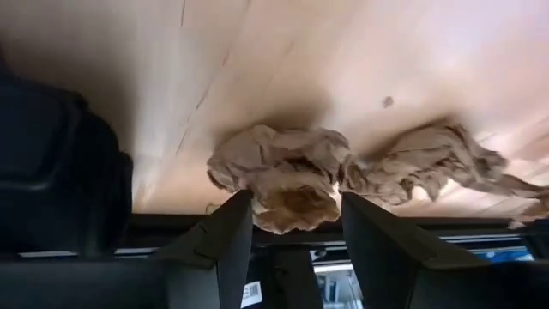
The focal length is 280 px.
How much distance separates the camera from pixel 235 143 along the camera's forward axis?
113 mm

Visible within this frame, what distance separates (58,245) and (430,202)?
0.243 meters

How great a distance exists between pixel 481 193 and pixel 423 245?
8.97 inches

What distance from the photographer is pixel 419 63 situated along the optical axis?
10.1 centimetres

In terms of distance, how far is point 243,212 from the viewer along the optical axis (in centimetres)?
8.4

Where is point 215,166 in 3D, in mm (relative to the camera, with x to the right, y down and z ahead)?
(-25, 4, 116)

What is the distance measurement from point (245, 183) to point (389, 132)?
73 millimetres

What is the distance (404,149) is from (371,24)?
0.073m

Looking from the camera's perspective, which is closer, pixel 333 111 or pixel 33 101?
pixel 33 101

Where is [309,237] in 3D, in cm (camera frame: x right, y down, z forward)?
(2.4, 5.9, 20.5)

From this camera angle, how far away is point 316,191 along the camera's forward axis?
0.115m

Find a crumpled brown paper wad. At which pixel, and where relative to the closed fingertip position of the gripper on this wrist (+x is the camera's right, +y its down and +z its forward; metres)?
[288, 177], offset (-0.005, -0.011, 0.000)

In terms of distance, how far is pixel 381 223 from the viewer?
0.251 feet

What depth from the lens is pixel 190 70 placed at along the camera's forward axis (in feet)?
0.281

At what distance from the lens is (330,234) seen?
21.6cm

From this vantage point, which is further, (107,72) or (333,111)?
(333,111)

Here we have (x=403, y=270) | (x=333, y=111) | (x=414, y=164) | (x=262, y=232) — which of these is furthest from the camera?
(x=262, y=232)

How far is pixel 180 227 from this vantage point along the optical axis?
0.166 m
